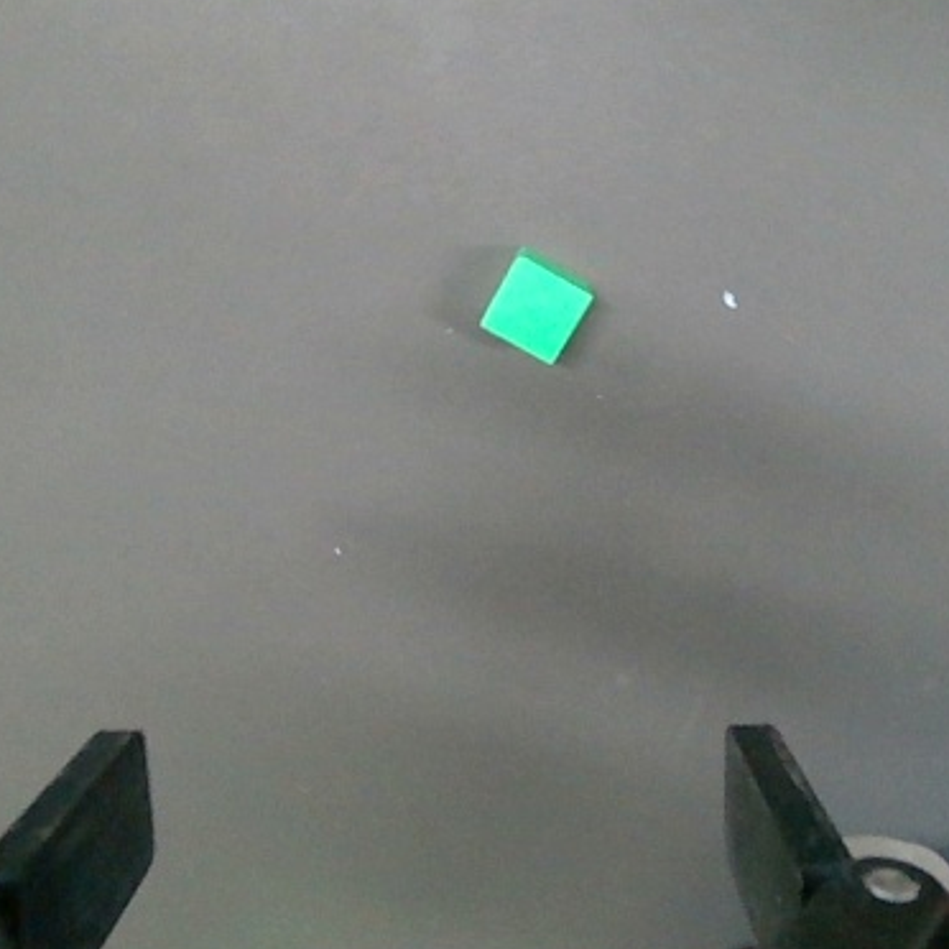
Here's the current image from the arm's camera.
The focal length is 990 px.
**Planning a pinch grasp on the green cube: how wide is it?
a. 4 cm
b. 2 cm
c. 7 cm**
a

